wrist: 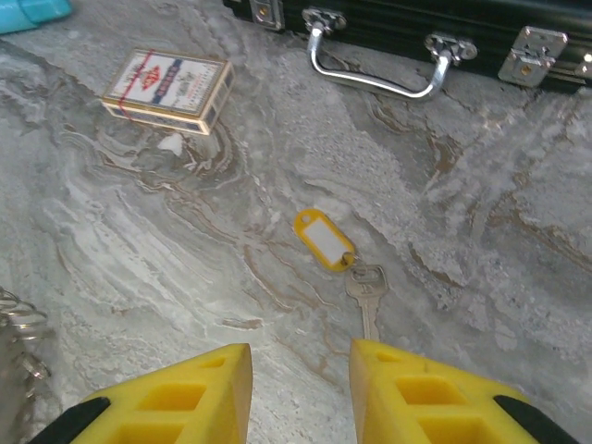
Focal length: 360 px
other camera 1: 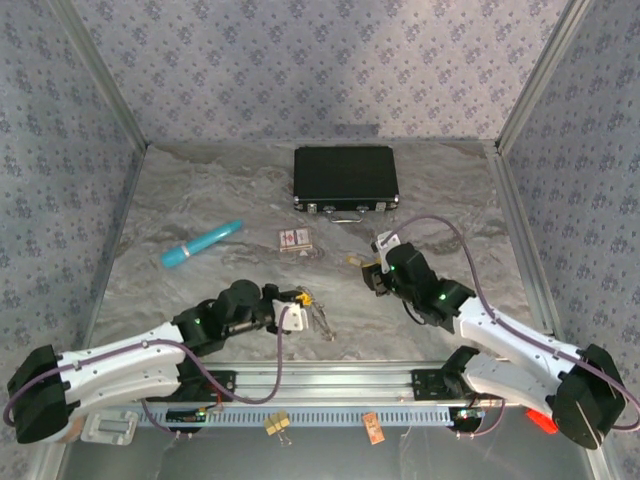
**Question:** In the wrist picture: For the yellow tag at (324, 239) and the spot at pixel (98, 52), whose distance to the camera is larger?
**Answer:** The spot at pixel (98, 52)

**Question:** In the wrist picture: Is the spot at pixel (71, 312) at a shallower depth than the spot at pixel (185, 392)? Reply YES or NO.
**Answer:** NO

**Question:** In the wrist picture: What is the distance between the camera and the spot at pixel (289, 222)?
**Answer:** 239 millimetres

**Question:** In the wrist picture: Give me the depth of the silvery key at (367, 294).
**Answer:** 215 millimetres

